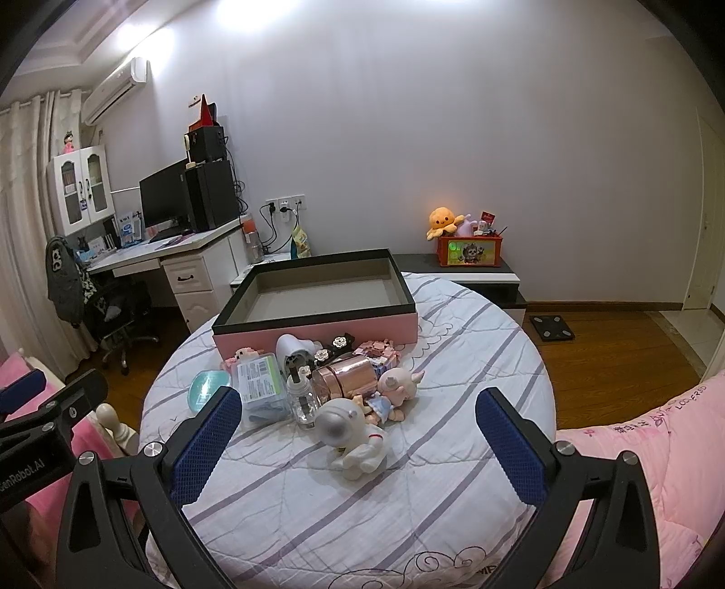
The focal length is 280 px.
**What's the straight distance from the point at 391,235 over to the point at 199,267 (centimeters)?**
104.5 centimeters.

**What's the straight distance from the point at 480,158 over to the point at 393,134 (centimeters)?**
48.4 centimeters.

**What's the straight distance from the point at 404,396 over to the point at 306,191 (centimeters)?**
146.7 centimeters.

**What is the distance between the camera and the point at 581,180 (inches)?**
45.2 inches.

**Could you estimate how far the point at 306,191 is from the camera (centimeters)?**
147.5 centimeters.

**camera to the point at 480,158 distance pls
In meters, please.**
1.244 meters.

